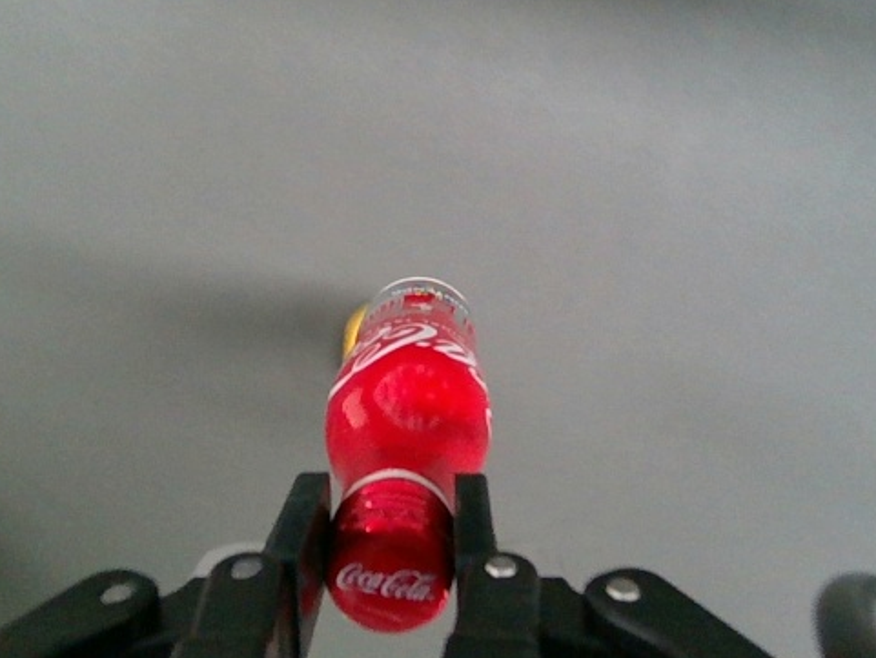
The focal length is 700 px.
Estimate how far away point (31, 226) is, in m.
0.565
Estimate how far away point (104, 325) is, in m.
0.579
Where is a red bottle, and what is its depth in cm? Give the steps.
Position in the image: (407, 427)
Endpoints: (328, 455), (485, 455)
Size in the image = 485 - 328 = 157 px
Real size ~ 4.0 cm
Depth = focal length * real size / size in the image = 700 * 4.0 / 157 = 17.8 cm
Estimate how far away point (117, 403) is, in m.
0.592
